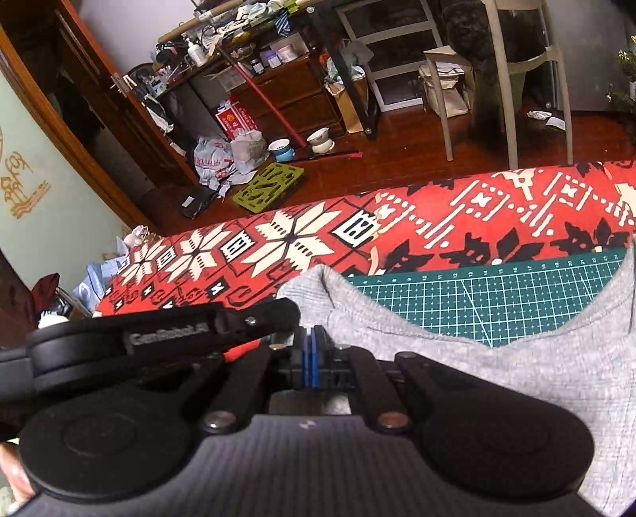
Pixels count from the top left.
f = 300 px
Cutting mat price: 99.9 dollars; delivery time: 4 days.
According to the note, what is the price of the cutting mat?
The cutting mat's price is 99.9 dollars.
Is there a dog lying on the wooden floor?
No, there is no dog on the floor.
closer to camera: point column 98, row 329 or point column 193, row 176?
point column 98, row 329
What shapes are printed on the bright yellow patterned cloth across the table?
The cloth is red, with snowflake-like shapes.
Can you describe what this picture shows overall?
A black gripper reaches over a table with a red patterned cloth, a green grid mat and a grey garment, in a cluttered room with a wooden floor.
Which is nearest the camera out of point column 204, row 299 and the pale chair located at column 512, row 71?
point column 204, row 299
